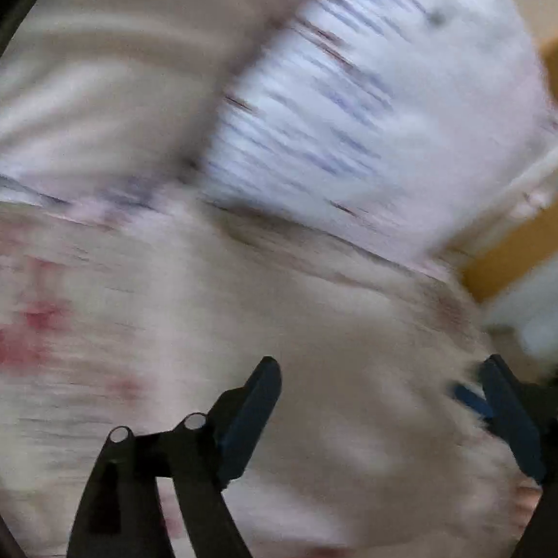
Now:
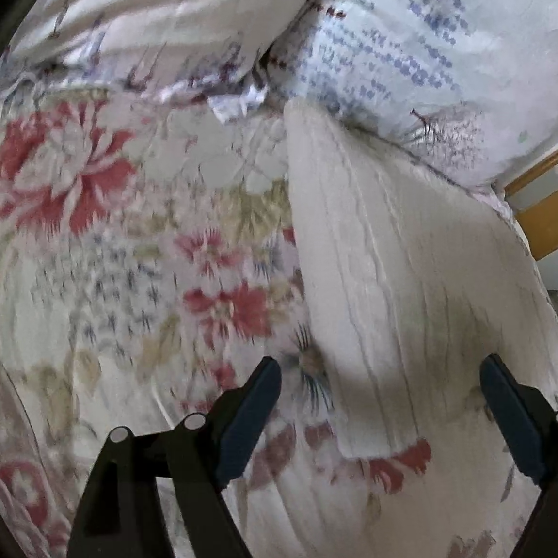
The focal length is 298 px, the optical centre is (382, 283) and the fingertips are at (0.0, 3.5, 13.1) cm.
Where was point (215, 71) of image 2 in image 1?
[119, 183]
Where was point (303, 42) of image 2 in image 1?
[221, 147]
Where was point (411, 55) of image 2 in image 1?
[331, 150]
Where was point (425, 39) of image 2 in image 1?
[347, 131]
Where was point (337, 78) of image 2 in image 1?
[254, 181]
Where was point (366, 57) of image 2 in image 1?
[283, 156]
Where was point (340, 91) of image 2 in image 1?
[259, 193]
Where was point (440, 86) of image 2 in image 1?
[363, 174]
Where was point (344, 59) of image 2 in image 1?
[261, 161]
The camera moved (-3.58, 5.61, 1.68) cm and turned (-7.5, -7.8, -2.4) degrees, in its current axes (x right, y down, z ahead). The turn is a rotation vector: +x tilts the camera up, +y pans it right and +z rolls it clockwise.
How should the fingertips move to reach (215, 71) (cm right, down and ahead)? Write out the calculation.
Match in image 1: (119, 183)
Lens distortion: too large to triangulate
Depth by eye ≈ 15.0 cm
Right of the camera ≈ -12.2 cm
Down from the camera ≈ -15.4 cm
Offset = (right, down, depth) - fingertips = (-12.2, -15.4, 15.0) - (0.0, 3.5, 13.1) = (-12.2, -18.9, 1.9) cm
Is that point where the fingertips would close? no
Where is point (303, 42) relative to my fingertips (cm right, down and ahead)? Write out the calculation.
Match in image 1: (221, 147)
Lens distortion: too large to triangulate
Depth by eye ≈ 18.6 cm
Right of the camera ≈ -6.8 cm
Down from the camera ≈ -20.6 cm
Offset = (right, down, depth) - fingertips = (-6.8, -20.6, 18.6) - (0.0, 3.5, 13.1) = (-6.8, -24.1, 5.5) cm
Is that point where the fingertips would close? no
